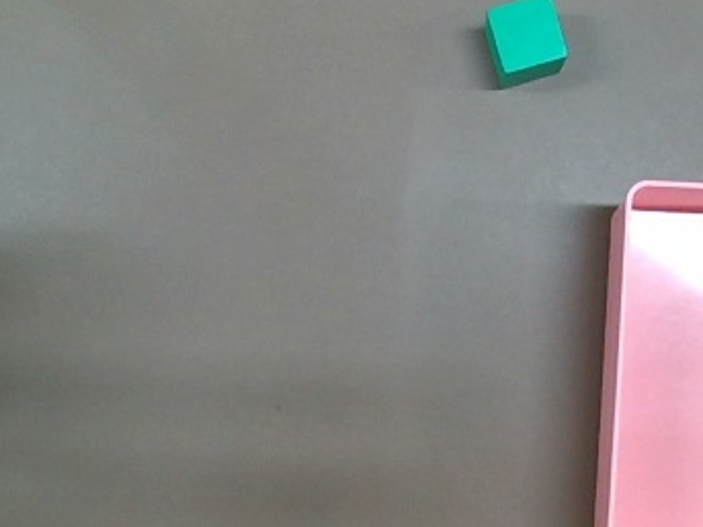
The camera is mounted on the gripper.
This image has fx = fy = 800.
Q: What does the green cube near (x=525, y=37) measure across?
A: 5.4 cm
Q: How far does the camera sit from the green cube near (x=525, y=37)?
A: 57.9 cm
